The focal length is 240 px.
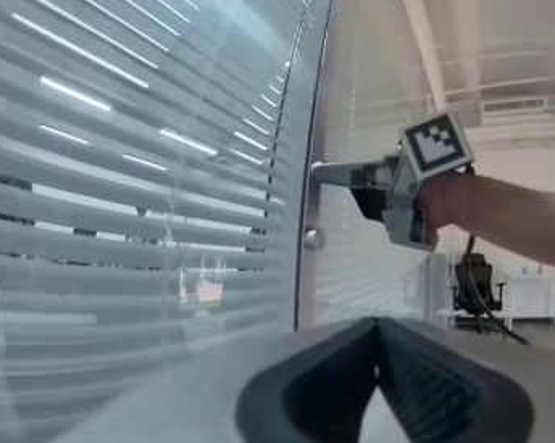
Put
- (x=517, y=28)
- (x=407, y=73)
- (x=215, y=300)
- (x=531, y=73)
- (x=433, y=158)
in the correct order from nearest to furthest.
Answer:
(x=433, y=158)
(x=215, y=300)
(x=407, y=73)
(x=517, y=28)
(x=531, y=73)

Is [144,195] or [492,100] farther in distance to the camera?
[492,100]

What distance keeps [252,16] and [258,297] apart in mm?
370

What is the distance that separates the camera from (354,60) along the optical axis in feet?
1.622

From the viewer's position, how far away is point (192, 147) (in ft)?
0.811

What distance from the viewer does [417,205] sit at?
23.5 centimetres

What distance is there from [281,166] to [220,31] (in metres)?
0.189

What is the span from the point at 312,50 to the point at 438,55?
3.096 meters

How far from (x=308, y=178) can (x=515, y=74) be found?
383.9 centimetres

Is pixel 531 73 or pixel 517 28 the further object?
pixel 531 73

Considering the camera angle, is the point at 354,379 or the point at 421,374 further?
the point at 354,379

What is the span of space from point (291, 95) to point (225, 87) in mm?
117

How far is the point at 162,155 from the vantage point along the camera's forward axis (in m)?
0.226

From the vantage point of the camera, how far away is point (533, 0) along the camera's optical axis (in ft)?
3.045

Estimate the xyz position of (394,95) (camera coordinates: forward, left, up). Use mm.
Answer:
(738, -401, 462)

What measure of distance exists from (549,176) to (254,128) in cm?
402.2

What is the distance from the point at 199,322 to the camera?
248 mm

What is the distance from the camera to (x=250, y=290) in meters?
0.292

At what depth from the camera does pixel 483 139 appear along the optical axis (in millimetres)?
2498

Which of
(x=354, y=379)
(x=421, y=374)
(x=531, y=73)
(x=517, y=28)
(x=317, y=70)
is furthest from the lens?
(x=531, y=73)

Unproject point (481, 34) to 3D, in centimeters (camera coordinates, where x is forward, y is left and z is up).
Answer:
(161.6, -214.1, 216.3)

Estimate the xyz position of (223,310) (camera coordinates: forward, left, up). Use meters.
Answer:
(0.268, 0.060, -0.095)

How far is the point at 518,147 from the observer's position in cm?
224.1
